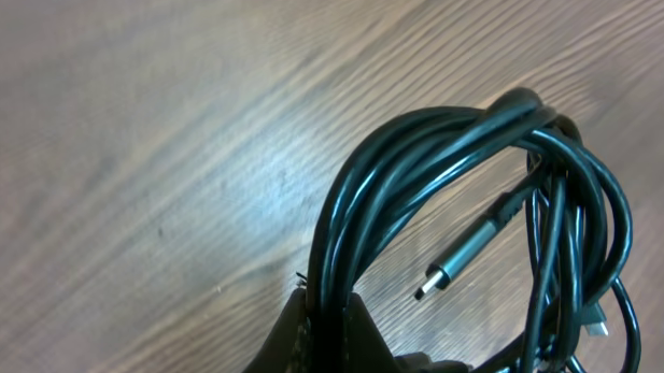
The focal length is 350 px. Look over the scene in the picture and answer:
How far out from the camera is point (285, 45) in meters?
0.299

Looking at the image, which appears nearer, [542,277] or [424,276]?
[542,277]

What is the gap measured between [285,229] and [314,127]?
0.285ft

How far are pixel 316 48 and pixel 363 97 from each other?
0.059 metres

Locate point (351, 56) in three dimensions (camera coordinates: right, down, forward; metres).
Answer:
(0.017, -0.116, 0.309)

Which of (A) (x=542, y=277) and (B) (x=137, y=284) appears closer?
(A) (x=542, y=277)

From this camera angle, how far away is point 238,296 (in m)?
0.249

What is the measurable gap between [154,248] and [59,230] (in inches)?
2.48

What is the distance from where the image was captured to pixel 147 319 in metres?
0.235

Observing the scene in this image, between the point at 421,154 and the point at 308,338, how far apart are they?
5.0 centimetres

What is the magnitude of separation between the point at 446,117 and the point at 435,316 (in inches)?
8.82

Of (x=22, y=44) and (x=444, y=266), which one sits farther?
(x=22, y=44)

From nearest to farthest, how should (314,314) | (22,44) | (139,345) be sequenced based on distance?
(314,314)
(139,345)
(22,44)

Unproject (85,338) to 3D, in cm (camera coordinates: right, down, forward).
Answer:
(-16.0, 9.9, 22.6)

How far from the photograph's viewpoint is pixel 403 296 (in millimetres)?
272

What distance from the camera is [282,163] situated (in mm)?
276

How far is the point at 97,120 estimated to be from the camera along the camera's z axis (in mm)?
256

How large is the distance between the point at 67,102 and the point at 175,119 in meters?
0.077

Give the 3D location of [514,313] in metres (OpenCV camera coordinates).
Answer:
(0.151, 0.105, 0.287)

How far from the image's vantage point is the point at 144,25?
279mm

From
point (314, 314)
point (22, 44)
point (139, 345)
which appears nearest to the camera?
point (314, 314)

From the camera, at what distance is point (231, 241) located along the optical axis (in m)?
0.256

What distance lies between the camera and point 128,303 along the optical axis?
235 mm
